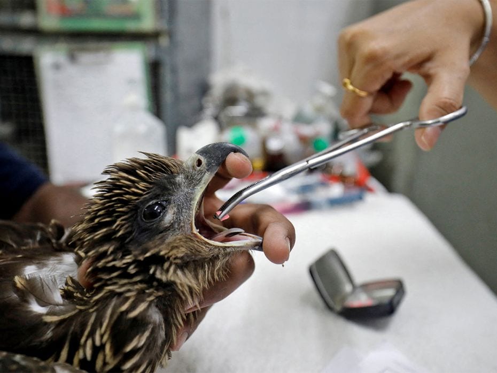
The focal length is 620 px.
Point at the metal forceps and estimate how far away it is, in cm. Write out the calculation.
Position in the image: (332, 153)
Endpoints: (214, 215), (464, 106)
Span in the image = √((464 − 214)² + (215 − 106)²) = 273 px
True span ≈ 14.0 cm
Depth = focal length × true span / span in the image = 620 × 14.0 / 273 = 31.8 cm
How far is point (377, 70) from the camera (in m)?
0.368
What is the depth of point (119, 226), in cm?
27.8
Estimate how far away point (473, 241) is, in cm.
41.9
